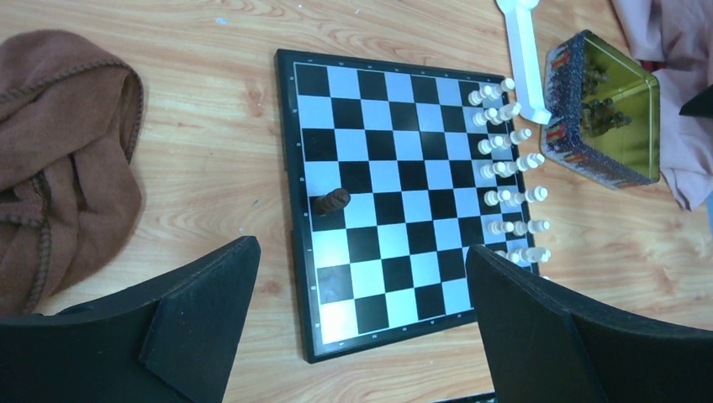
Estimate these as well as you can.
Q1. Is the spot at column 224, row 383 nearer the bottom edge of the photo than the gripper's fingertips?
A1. Yes

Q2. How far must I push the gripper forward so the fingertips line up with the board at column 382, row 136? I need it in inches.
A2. 8 inches

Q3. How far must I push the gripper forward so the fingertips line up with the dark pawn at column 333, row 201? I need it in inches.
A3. 4 inches

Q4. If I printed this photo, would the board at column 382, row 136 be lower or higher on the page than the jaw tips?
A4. Higher

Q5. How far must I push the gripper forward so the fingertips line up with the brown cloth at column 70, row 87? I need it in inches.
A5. 5 inches

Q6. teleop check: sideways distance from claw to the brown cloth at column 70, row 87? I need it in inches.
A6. Left 8 inches

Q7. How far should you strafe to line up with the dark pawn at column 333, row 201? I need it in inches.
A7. Left 1 inch

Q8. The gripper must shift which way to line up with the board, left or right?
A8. Right

